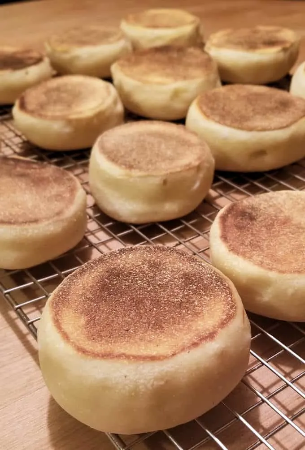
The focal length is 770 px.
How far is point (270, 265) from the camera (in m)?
0.354
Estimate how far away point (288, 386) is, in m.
0.333
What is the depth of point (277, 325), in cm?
36.6
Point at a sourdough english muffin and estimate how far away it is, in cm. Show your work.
Position in the image: (142, 339)
Endpoints: (39, 361), (246, 318)
Size in pixels = sqrt((246 - 39)**2 + (361 - 318)**2) = 211 px
True size ~ 8.6 cm
Depth = focal length * true size / size in pixels = 770 * 8.6 / 211 = 31.4 cm
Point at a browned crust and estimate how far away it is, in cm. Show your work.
Position in the image: (142, 305)
Endpoints: (50, 311), (234, 298)
Size in pixels = sqrt((234 - 50)**2 + (311 - 298)**2) = 184 px
True size ~ 7.8 cm
Depth = focal length * true size / size in pixels = 770 * 7.8 / 184 = 32.6 cm
